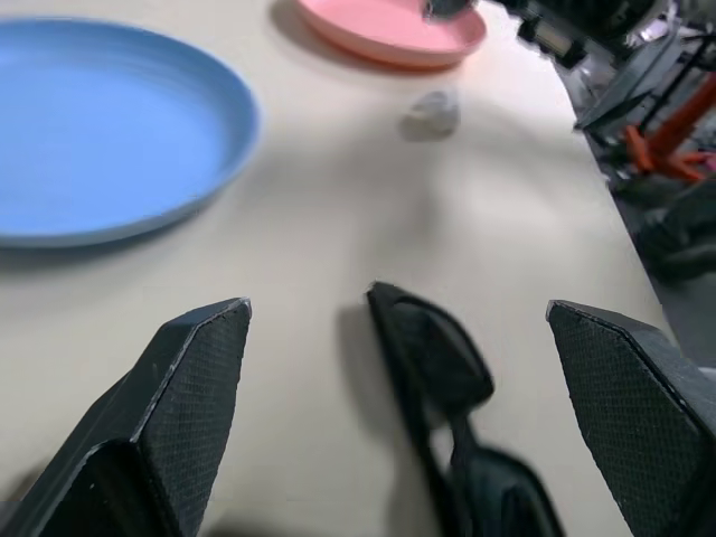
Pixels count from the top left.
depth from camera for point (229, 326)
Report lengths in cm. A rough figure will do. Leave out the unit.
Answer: 9
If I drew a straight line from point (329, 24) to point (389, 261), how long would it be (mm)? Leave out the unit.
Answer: 249
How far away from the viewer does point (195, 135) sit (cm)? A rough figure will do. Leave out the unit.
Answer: 26
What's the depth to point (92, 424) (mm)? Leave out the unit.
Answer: 59
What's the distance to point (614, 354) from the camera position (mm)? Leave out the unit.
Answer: 77
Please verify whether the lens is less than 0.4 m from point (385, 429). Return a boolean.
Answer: true
